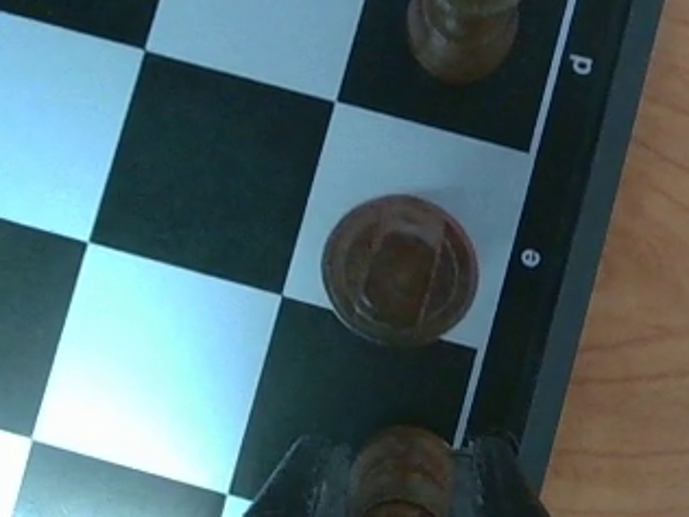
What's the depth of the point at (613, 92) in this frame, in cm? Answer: 13.4 centimeters
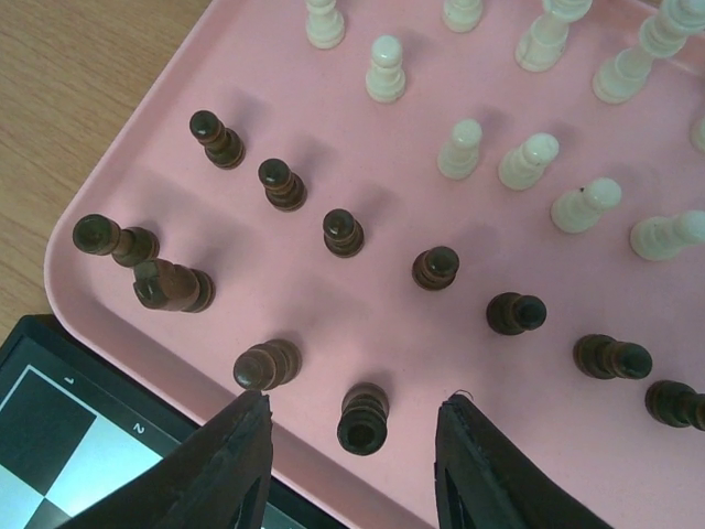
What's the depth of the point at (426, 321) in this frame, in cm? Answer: 16.3 centimeters
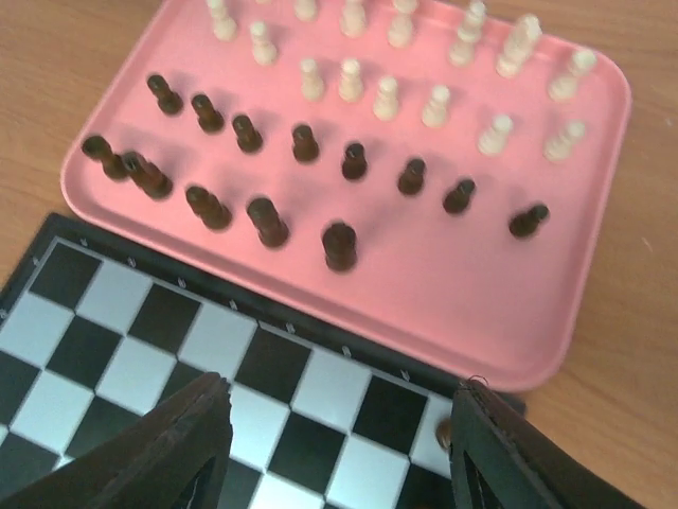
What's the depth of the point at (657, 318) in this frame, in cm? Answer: 23.1 centimeters
